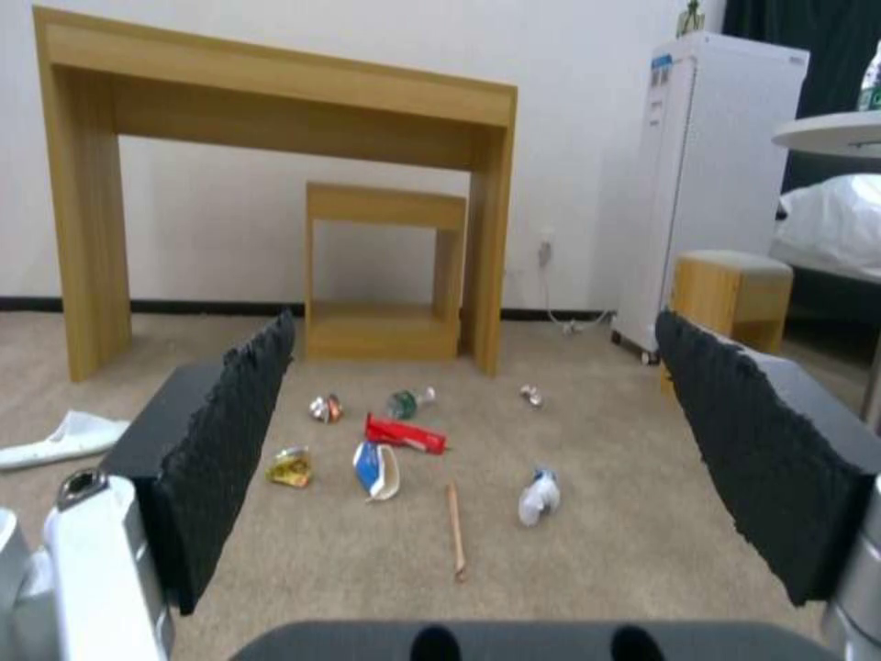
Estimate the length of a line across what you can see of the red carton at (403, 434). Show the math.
Actual size ≈ 22.1 cm
Edges: (364, 425), (447, 446)
Size in the image = √((447 − 364)² + (446 − 425)²) = 86 px
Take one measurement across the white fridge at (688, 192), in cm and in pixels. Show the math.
Actual size ≈ 55.7 cm
Edges: (639, 183), (774, 210)
Size in the image = √((774 − 639)² + (210 − 183)²) = 138 px
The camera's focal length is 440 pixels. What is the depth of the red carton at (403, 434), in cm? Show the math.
Distance = focal length × actual size / size in the image = 440 × 22.1 / 86 = 113.1 cm
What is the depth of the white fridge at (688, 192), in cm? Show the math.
Distance = focal length × actual size / size in the image = 440 × 55.7 / 138 = 177.6 cm
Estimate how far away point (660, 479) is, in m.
1.131
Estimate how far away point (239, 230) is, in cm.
188.1
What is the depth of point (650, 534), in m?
0.947
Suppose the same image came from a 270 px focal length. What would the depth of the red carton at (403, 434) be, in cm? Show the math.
Distance = focal length × actual size / size in the image = 270 × 22.1 / 86 = 69.4 cm
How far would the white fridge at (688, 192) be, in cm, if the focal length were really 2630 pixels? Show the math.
Distance = focal length × actual size / size in the image = 2630 × 55.7 / 138 = 1061.5 cm
